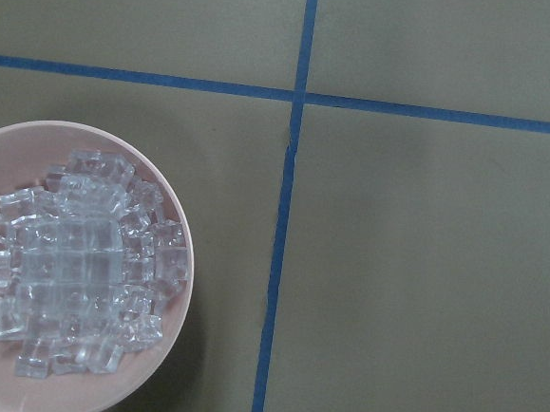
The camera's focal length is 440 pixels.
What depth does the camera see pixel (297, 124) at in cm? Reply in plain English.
It's about 39.5 cm away.
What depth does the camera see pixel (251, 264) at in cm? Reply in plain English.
It's about 39.0 cm away.
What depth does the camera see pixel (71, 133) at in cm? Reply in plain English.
It's about 31.0 cm away.
